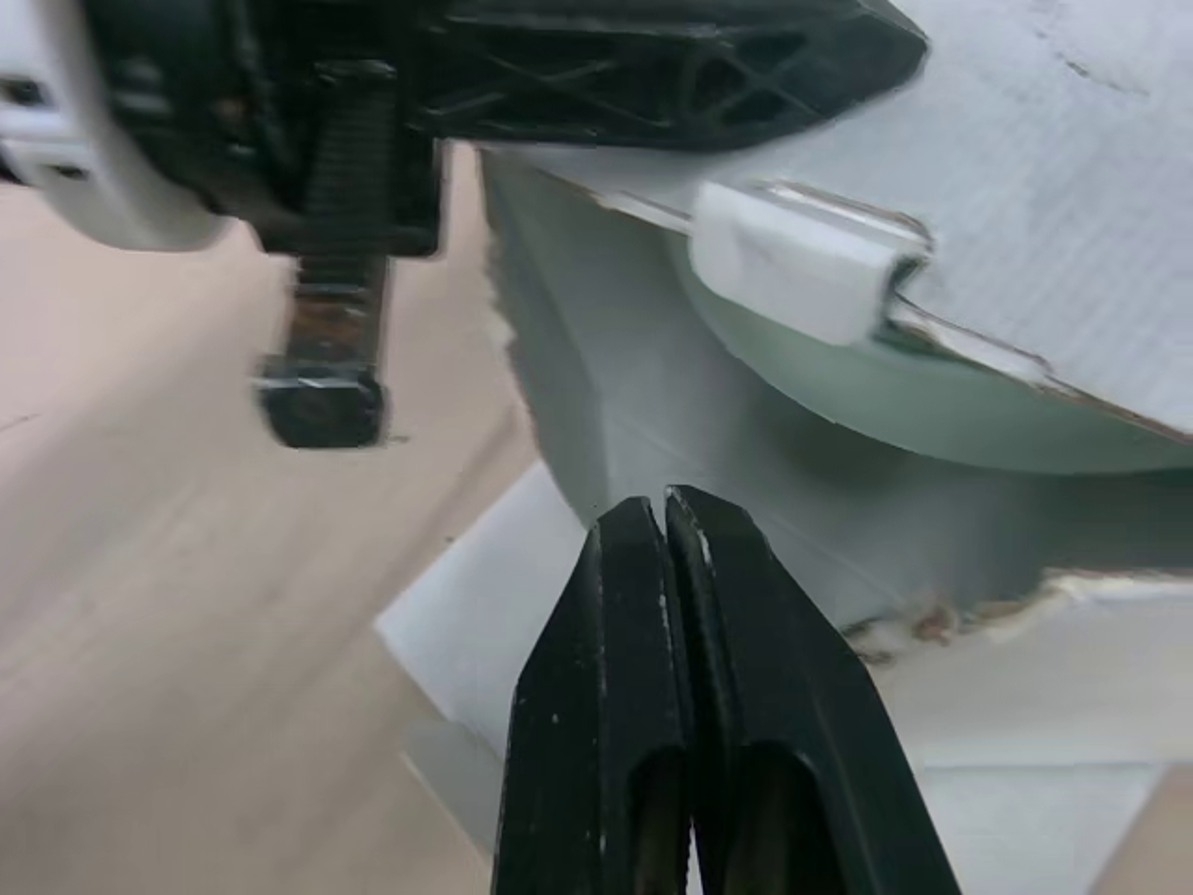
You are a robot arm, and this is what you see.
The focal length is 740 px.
Input: Longest side of the white clip at (804, 263) — how long (cm)?
Output: Roughly 2.9 cm.
Input: Is the white clip at (804, 263) small enough across to fit a 3 cm opening?
Output: Yes.
